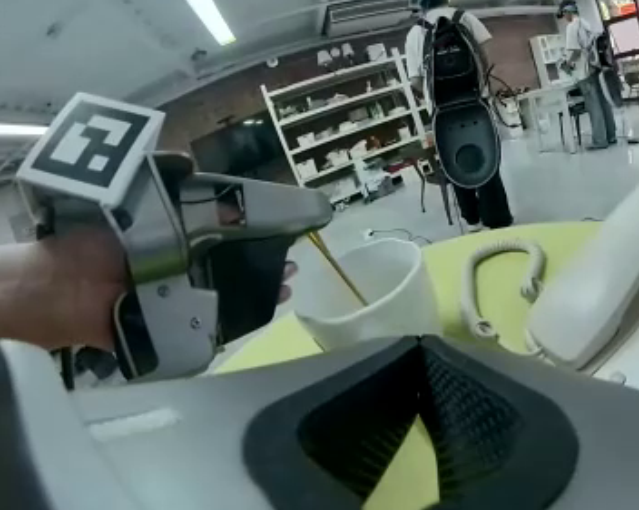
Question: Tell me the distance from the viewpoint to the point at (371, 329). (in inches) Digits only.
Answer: 6.1

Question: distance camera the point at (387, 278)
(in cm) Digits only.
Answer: 22.3

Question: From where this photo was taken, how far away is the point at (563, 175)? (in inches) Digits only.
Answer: 62.7

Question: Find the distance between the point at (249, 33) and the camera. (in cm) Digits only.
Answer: 309.9

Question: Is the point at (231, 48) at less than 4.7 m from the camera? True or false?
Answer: true

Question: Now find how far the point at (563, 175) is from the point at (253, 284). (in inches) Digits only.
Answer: 100.5

